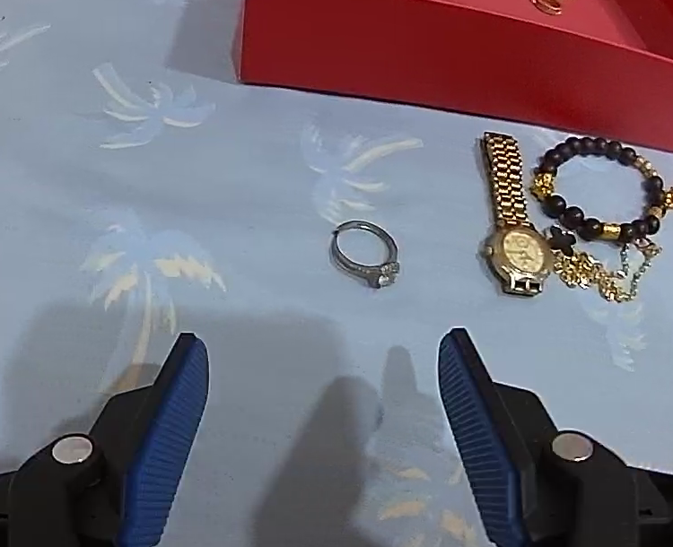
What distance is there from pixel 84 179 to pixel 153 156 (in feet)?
0.082

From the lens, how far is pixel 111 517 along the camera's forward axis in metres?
0.069

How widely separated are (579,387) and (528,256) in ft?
0.152

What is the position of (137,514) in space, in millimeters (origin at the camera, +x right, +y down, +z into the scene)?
(-29, 36, 73)

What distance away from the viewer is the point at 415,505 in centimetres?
13.5

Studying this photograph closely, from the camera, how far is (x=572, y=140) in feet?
0.698

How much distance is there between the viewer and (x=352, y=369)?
15.2cm

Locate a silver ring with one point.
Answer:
[365, 252]

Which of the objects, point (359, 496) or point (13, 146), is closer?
point (359, 496)

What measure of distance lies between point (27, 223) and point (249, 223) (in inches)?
2.82

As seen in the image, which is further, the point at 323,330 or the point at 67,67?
the point at 67,67

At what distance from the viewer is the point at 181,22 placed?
0.216 metres

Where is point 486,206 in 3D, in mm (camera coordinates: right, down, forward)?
(54, -23, 191)

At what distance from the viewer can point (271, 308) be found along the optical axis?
0.156 metres

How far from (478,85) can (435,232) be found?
0.066 m

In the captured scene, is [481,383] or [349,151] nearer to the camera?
[481,383]

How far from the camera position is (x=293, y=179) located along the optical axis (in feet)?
0.598

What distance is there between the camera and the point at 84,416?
0.427 feet
